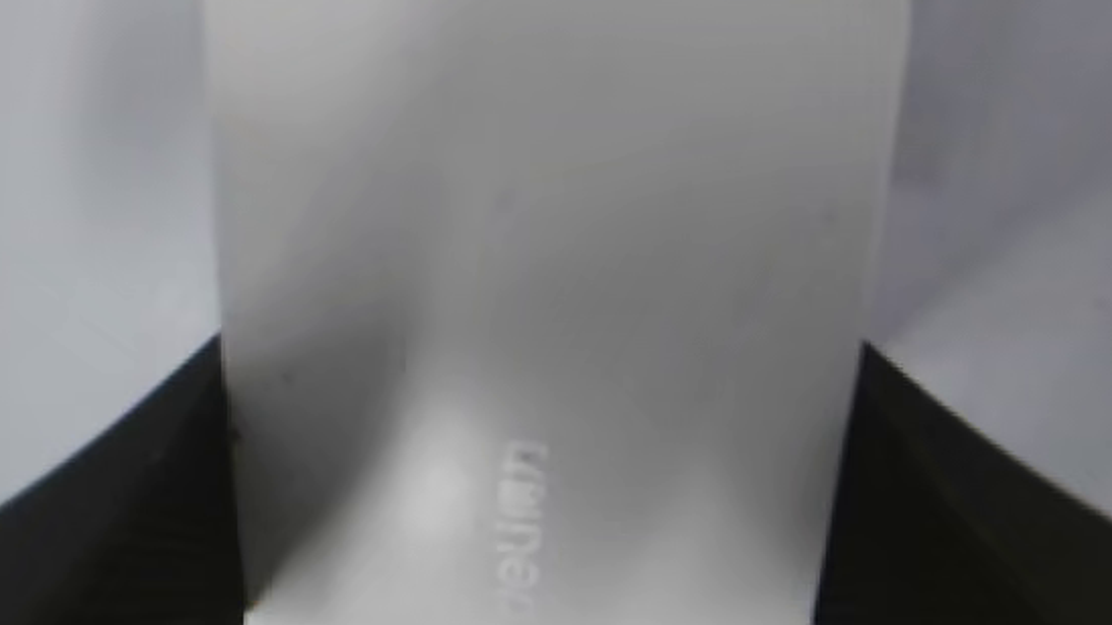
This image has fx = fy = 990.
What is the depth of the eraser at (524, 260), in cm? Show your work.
True span ≈ 6.4 cm
Opposite edges: (220, 260), (871, 260)
Apparent span = 871 - 220 = 651 px
Distance = focal length * true span / apparent span = 990 * 6.4 / 651 = 9.7 cm
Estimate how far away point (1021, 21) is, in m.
0.12
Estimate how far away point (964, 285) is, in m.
0.14
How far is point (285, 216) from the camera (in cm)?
9.8
